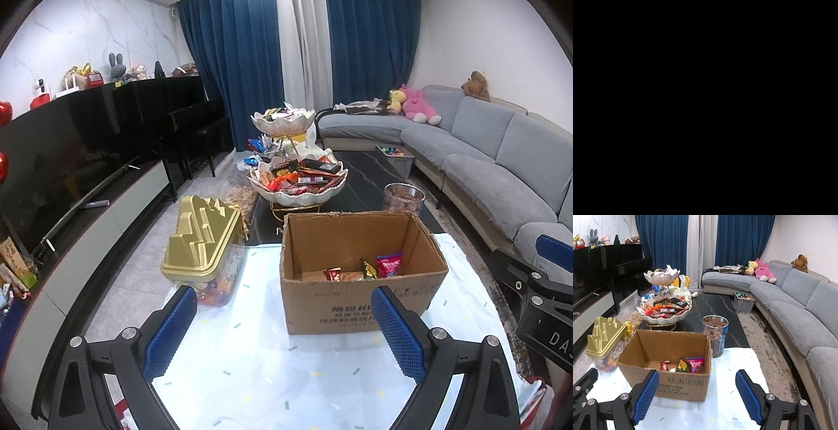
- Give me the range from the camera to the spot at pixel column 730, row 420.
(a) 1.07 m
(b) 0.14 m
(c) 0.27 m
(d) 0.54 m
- (c)
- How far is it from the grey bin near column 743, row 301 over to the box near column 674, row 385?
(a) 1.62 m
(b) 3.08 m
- (a)
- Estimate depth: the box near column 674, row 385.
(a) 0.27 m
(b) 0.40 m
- (a)
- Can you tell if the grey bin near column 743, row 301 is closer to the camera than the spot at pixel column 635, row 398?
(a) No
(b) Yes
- (a)
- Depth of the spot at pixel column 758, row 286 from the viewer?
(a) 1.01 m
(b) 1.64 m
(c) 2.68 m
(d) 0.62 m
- (b)
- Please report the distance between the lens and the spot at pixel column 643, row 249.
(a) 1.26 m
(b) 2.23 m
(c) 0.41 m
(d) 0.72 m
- (b)
